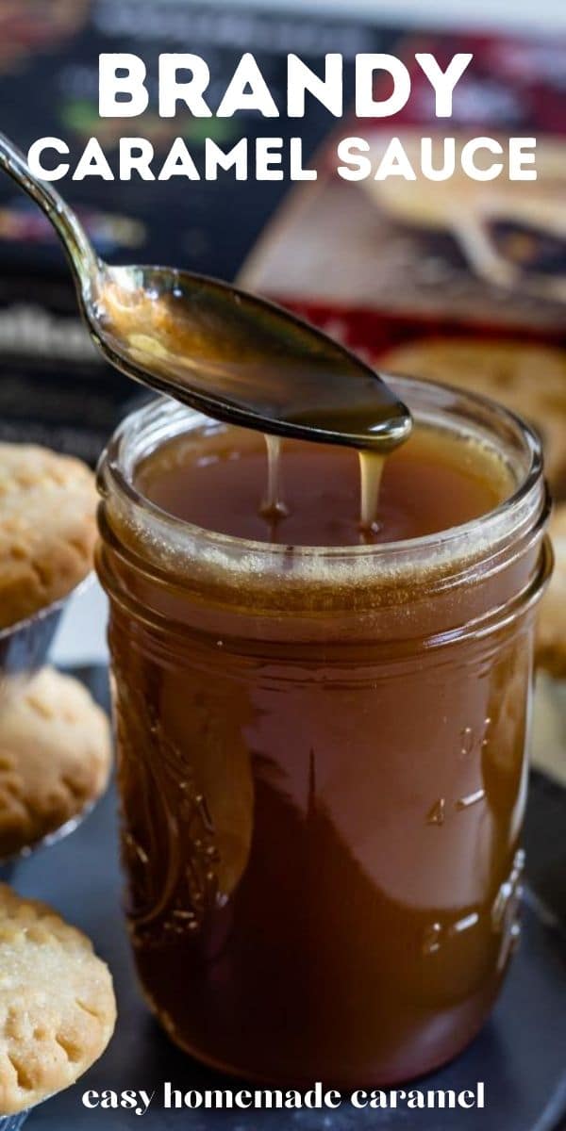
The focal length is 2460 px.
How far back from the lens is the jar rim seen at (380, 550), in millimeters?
From the viewpoint of this photo, the jar rim seen at (380, 550) is 360 millimeters away.
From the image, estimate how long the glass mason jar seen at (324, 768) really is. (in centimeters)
Taking its longest dimension, the glass mason jar seen at (324, 768) measures about 11.0 centimeters.
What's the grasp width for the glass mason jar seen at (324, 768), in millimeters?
To grasp the glass mason jar seen at (324, 768), the gripper must open about 63 millimeters.
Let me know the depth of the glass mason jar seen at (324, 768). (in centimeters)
From where the picture was taken, the glass mason jar seen at (324, 768) is about 37.3 centimeters away.
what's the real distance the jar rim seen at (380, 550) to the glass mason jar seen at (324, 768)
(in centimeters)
In the real scene, the jar rim seen at (380, 550) and the glass mason jar seen at (324, 768) are separated by 3.6 centimeters, point to point.
